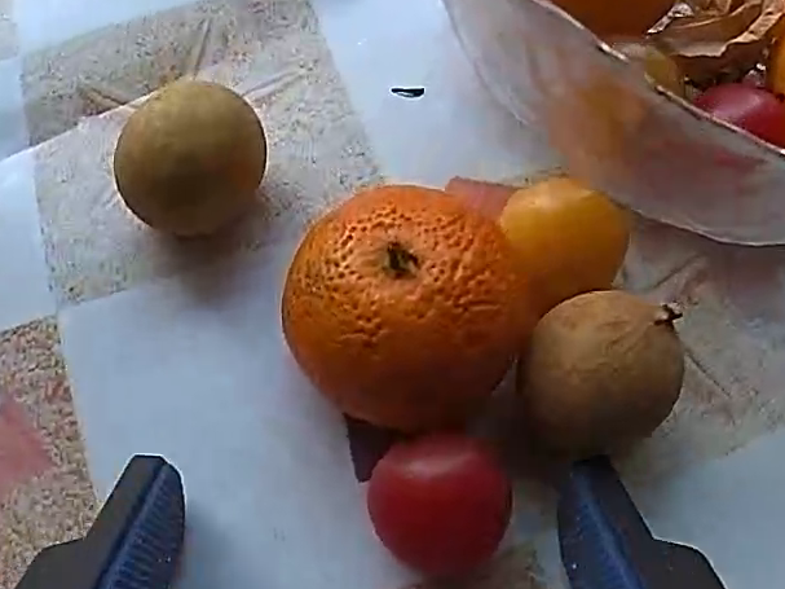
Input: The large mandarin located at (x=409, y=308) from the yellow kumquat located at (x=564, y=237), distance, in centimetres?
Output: 3 centimetres
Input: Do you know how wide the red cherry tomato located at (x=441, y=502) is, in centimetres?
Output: 2 centimetres
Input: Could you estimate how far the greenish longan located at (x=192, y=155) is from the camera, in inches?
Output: 5 inches
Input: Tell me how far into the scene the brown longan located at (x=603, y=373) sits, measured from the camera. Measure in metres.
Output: 0.11 metres
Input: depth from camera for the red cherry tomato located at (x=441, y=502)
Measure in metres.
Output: 0.11 metres
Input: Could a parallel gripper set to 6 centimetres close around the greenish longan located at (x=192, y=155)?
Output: yes
